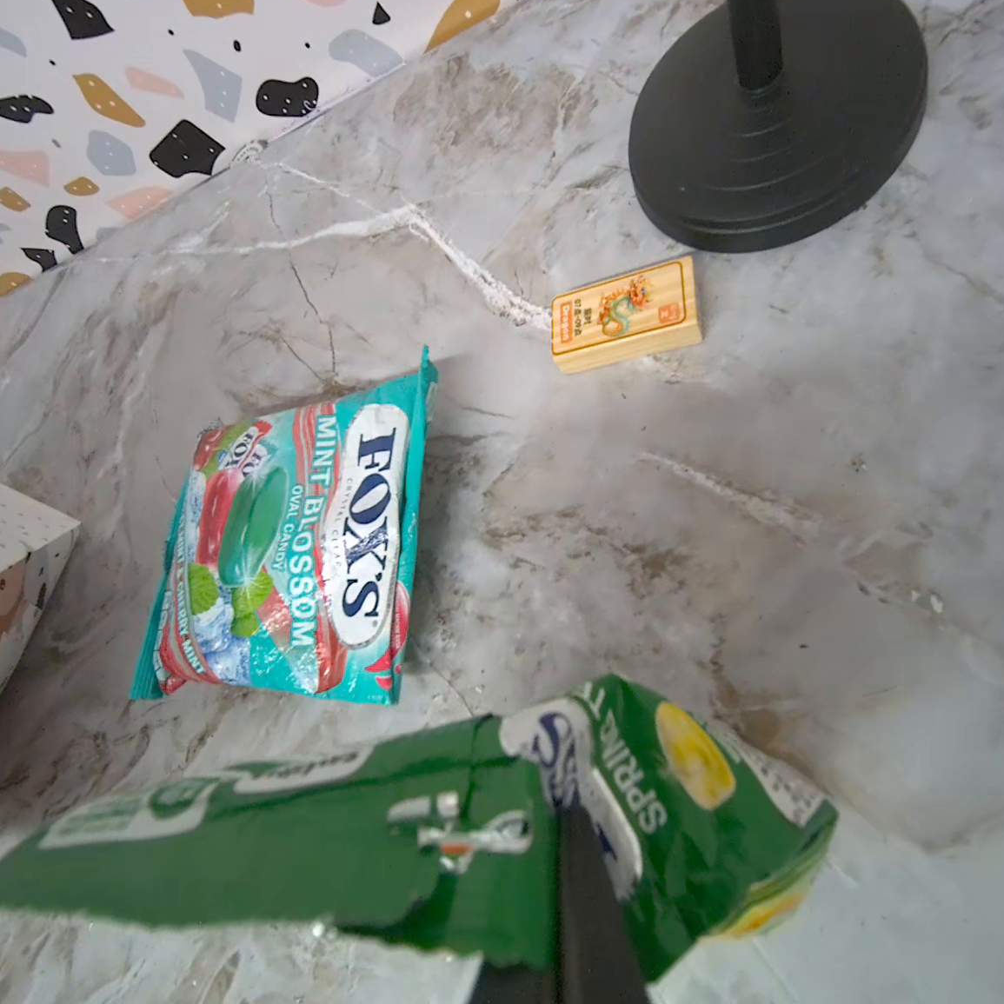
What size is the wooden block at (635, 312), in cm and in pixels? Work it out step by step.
Real size ~ 5.8 cm
Edges: (552, 332), (695, 298)
Size in pixels = sqrt((695 - 552)**2 + (332 - 298)**2) = 147 px
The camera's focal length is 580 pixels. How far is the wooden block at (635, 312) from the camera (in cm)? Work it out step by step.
Depth = focal length * real size / size in pixels = 580 * 5.8 / 147 = 22.9 cm
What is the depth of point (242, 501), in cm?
26.4
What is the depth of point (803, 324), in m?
0.21
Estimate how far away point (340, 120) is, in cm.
37.6
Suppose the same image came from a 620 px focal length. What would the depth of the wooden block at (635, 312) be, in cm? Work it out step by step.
Depth = focal length * real size / size in pixels = 620 * 5.8 / 147 = 24.5 cm
